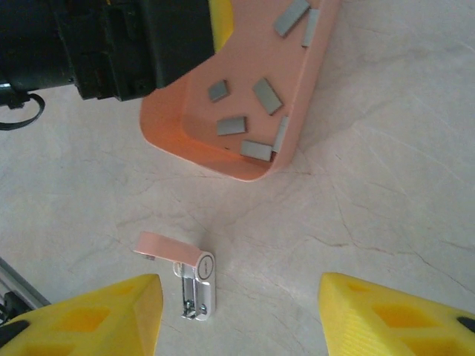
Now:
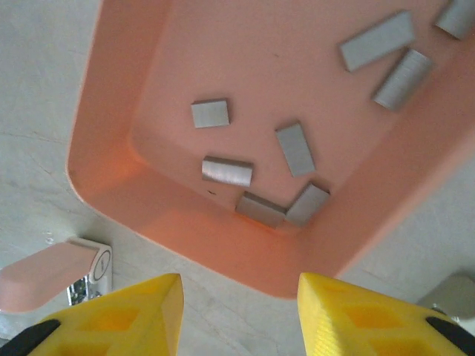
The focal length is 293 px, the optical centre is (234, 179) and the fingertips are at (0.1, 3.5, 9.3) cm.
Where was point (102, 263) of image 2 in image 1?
[206, 266]
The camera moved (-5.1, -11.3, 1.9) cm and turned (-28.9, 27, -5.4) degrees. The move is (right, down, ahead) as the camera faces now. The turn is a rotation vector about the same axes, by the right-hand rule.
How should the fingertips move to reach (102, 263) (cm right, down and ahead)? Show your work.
Same point in image 1: (206, 266)
Lens distortion: small
With the camera's turn undone = (206, 266) rotated by (28.9, -27, 5.4) degrees = (44, 103)
Disparity in y = 103 - 263 = -160 px
Pixels from centre = 103 - 179 = -76 px
Depth = (focal length · move down - pixels from centre · move ahead) / disparity = (293 · (-11.3) - (-76) · 1.9) / (-160) = (-3310.9 - (-144.4)) / (-160) = -3166.5 / (-160) = 19.8 cm
Right of the camera = (x - centre x) · depth / focal length = (102 - 234) · 19.8 / 293 = -8.9 cm
Down from the camera = (y - centre y) · depth / focal length = (263 - 179) · 19.8 / 293 = 5.7 cm
From the fingertips = (right, down, depth) - fingertips = (-8.9, 5.7, 19.8) - (0.1, 3.5, 9.3) = (-9.0, 2.2, 10.5) cm
Would the fingertips close on that exact spot? no
